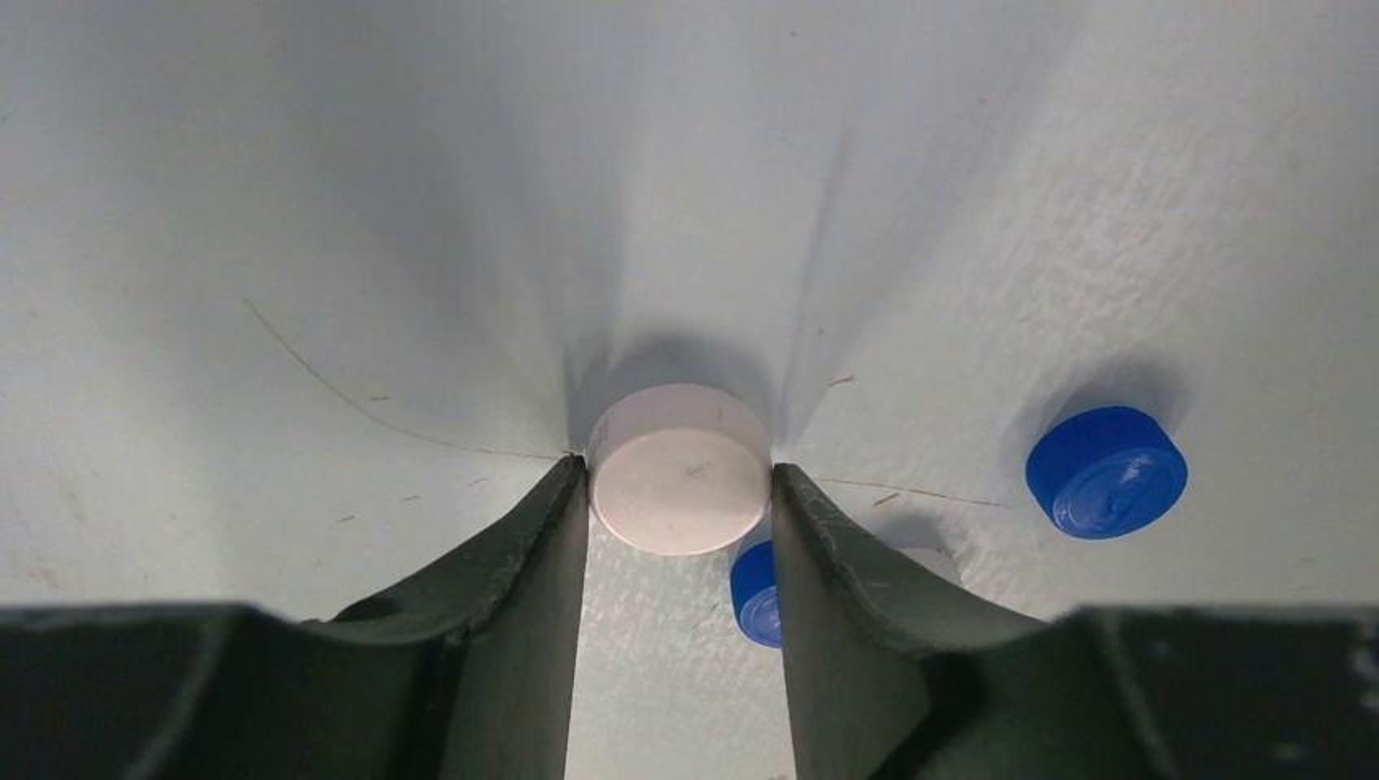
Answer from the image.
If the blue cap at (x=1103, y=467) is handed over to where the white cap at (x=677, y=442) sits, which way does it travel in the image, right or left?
Left.

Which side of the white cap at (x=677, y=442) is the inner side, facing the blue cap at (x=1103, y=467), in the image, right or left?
Right.

